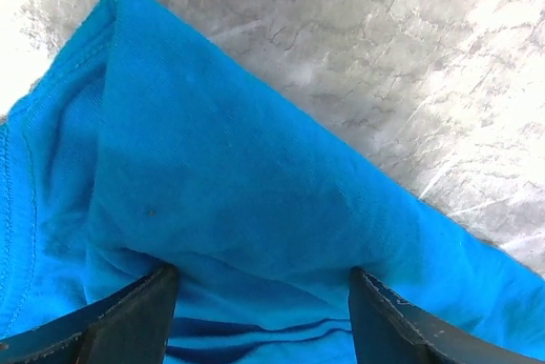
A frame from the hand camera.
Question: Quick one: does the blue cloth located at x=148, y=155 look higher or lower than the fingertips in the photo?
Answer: higher

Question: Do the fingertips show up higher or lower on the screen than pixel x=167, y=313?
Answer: higher

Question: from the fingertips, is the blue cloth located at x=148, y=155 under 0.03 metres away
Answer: no

